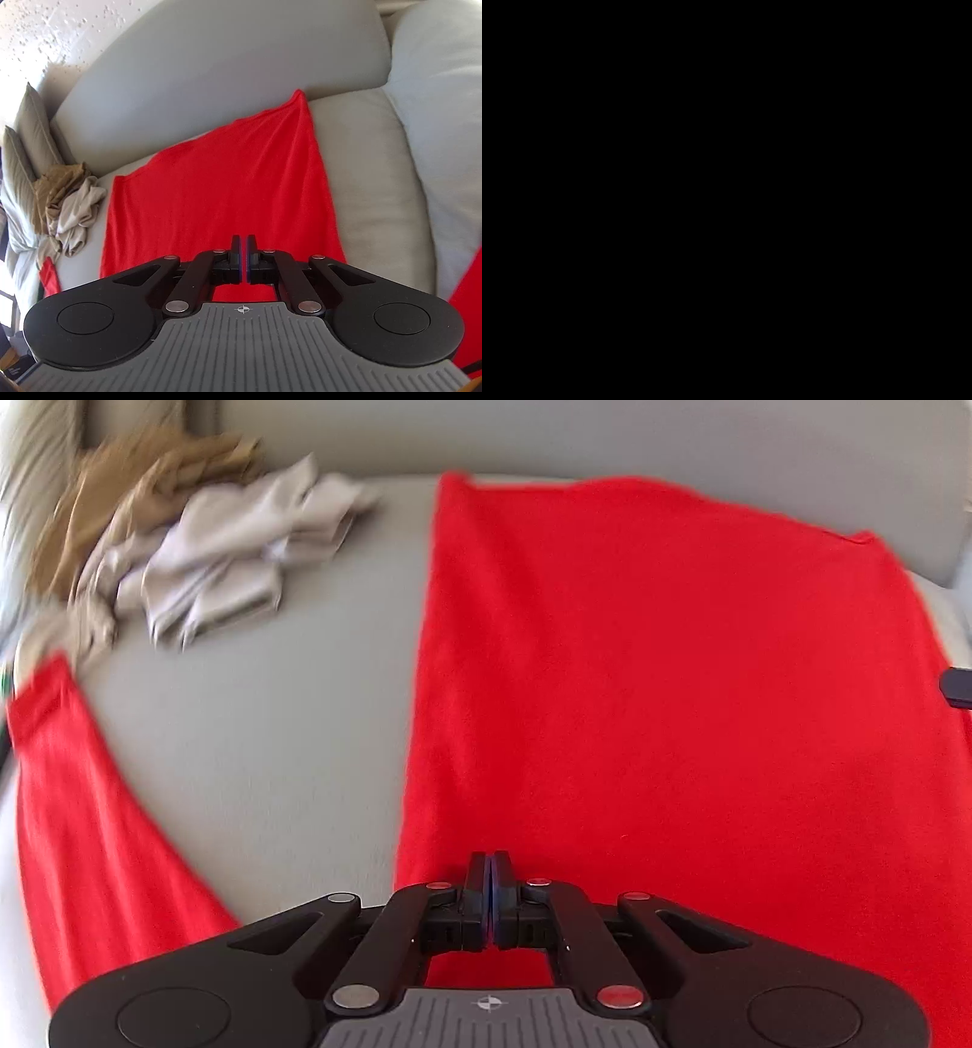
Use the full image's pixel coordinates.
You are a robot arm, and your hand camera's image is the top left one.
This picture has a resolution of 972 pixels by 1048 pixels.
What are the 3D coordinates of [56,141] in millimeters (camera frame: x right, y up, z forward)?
(-657, 172, 555)

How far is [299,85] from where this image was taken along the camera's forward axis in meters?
0.29

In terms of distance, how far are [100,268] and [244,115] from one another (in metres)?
0.35

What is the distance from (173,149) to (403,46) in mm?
391

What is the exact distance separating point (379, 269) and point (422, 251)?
1.72 inches

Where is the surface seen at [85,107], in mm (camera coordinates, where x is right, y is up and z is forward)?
(-414, 217, 440)

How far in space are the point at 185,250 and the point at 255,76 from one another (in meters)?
0.26

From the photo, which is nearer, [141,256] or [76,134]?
[141,256]

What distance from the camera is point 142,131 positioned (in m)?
0.42

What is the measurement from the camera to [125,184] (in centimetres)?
39.2

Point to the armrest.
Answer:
(446,121)

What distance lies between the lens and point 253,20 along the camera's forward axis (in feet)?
0.81

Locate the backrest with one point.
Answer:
(211,75)

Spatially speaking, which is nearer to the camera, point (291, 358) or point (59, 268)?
point (291, 358)

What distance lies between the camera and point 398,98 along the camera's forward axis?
213 mm

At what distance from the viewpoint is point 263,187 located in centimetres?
23.5

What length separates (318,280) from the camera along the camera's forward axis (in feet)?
0.26

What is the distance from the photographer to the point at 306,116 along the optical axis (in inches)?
9.88

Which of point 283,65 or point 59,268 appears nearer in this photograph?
point 283,65
